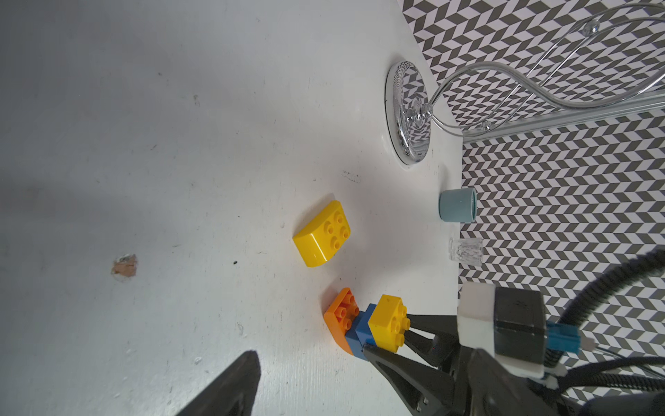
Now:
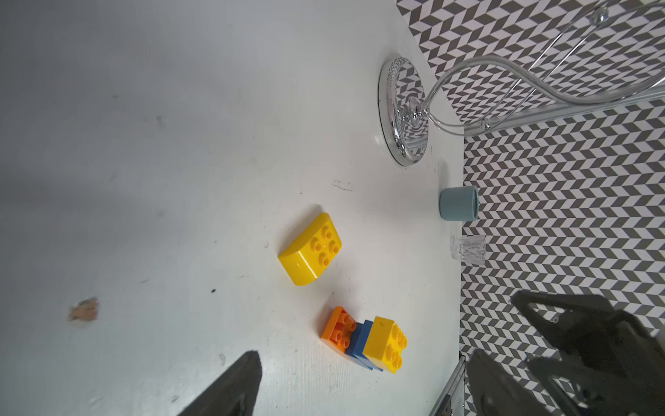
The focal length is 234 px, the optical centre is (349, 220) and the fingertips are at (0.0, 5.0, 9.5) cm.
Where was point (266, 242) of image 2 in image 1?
[283, 223]
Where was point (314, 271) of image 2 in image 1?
[325, 254]
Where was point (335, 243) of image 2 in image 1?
[345, 228]
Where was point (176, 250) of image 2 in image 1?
[204, 221]
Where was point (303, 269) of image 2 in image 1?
[315, 251]
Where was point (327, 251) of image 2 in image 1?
[338, 235]
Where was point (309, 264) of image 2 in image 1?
[320, 247]
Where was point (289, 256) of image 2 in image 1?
[303, 237]
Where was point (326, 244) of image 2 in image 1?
[338, 228]
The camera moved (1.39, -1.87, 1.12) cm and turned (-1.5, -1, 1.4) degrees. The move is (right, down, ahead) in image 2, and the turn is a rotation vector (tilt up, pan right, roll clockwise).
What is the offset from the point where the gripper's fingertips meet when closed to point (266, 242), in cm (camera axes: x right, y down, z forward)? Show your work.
Match in image 1: (283, 223)
Lens distortion: small
Corrected for the turn = (283, 223) rotated by (1.5, 1, -1.4) degrees = (287, 218)
Disparity in y = 218 - 242 = -24 px
Pixels from centre = 218 - 220 = -2 px
Depth = (focal length · move down - pixels from centre · move ahead) / disparity = (234 · (-1.87) - (-2) · 1.12) / (-24) = (-437.58 - (-2.24)) / (-24) = -435.34 / (-24) = 18.1 cm
Right of the camera = (x - centre x) · depth / focal length = (266 - 349) · 18.1 / 234 = -6.4 cm
Down from the camera = (y - centre y) · depth / focal length = (242 - 220) · 18.1 / 234 = 1.7 cm
Offset = (right, down, depth) - fingertips = (-6.4, 1.7, 18.1) - (0.0, 5.0, 9.5) = (-6.4, -3.3, 8.6) cm
Would the fingertips close on that exact spot? no
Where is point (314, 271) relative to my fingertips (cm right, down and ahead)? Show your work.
Match in image 1: (325, 254)
Lens distortion: small
Corrected for the turn = (325, 254) rotated by (1.5, 1, -1.4) degrees = (330, 248)
Disparity in y = 248 - 271 = -23 px
Pixels from centre = 248 - 220 = 28 px
Depth = (focal length · move down - pixels from centre · move ahead) / disparity = (234 · (-1.87) - 28 · 1.12) / (-23) = (-437.58 - 31.36) / (-23) = -468.94 / (-23) = 20.4 cm
Right of the camera ≈ -3.0 cm
Down from the camera ≈ 4.2 cm
Offset = (right, down, depth) - fingertips = (-3.0, 4.2, 20.4) - (0.0, 5.0, 9.5) = (-3.0, -0.8, 10.9) cm
Would the fingertips close on that exact spot? no
